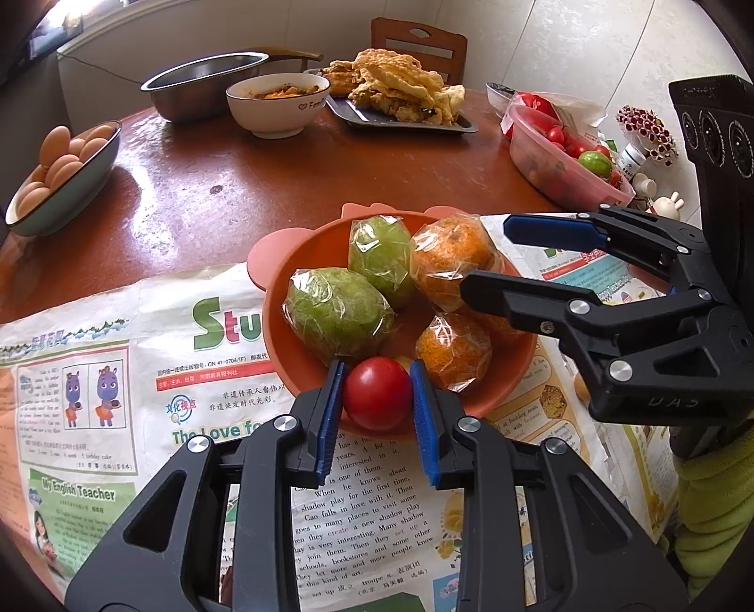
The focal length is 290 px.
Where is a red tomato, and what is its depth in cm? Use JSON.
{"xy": [377, 393], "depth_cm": 10.3}
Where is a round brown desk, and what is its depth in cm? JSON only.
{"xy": [235, 179], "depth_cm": 21.7}
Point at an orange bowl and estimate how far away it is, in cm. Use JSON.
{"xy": [309, 362], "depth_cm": 13.0}
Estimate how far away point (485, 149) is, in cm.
33.5
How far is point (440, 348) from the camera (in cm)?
13.0
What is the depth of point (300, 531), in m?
0.098
